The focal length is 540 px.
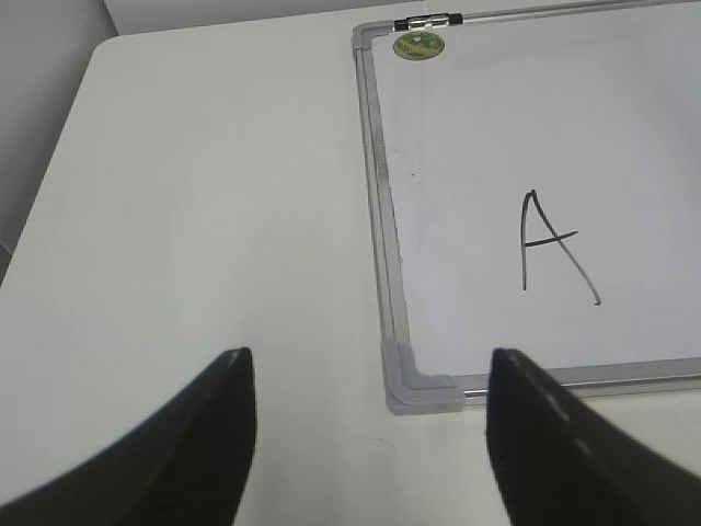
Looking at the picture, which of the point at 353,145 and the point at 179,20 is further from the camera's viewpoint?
the point at 179,20

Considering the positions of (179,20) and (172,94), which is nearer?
(172,94)

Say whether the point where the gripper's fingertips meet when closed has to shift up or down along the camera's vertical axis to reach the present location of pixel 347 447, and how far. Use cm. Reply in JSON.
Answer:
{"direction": "down", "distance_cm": 9.1}

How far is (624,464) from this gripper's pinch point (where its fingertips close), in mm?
58

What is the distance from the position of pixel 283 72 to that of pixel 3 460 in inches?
17.02

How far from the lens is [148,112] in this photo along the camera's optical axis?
562 millimetres

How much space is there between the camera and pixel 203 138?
1.736 ft

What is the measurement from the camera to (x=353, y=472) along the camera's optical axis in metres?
0.327

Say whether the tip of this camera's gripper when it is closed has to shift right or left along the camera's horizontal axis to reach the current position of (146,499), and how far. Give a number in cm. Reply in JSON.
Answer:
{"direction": "left", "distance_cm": 2.8}

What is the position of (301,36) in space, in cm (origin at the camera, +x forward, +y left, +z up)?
(63.2, 5.7, 24.3)

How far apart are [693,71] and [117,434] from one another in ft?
1.962

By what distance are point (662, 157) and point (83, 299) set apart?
0.489m

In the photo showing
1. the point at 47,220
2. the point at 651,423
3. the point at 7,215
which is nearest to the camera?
the point at 651,423

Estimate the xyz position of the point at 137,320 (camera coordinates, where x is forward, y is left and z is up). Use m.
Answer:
(0.404, 0.159, -0.056)

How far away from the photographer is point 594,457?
0.076 m

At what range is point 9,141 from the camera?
0.556 m

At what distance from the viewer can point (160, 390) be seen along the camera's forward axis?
1.208ft

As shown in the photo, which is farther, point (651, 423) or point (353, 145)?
point (353, 145)

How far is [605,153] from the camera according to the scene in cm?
47.3

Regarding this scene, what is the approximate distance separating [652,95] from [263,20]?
43.8cm

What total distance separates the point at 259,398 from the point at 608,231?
29.0cm

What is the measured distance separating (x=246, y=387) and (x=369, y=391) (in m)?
0.257

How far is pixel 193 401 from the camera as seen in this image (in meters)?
0.093

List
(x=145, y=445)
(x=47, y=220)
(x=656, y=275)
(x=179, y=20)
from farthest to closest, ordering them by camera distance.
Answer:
(x=179, y=20) > (x=47, y=220) > (x=656, y=275) > (x=145, y=445)

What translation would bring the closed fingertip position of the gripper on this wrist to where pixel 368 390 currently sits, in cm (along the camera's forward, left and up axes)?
(23.8, -0.9, -6.1)

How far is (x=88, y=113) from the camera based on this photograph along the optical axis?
1.861ft

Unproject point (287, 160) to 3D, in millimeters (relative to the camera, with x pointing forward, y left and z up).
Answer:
(502, 59, 79)
